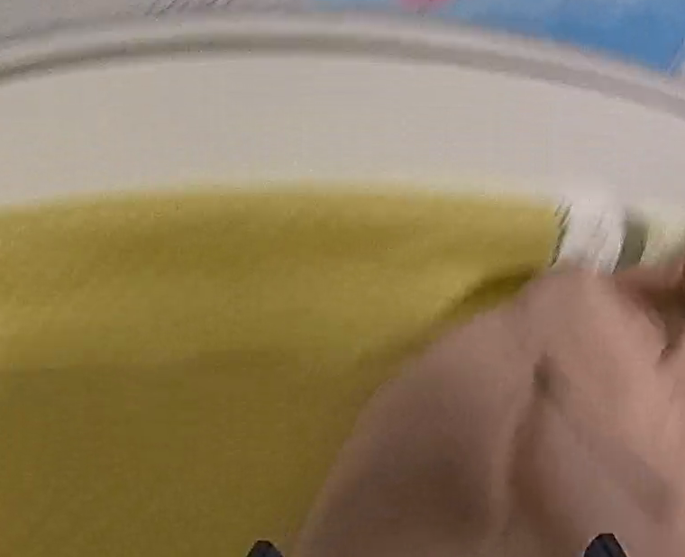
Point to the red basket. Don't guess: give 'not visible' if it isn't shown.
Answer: not visible
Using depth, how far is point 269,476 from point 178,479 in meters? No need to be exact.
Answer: 0.04m
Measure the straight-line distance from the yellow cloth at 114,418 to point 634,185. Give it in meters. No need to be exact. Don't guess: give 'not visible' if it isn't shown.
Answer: 0.35m
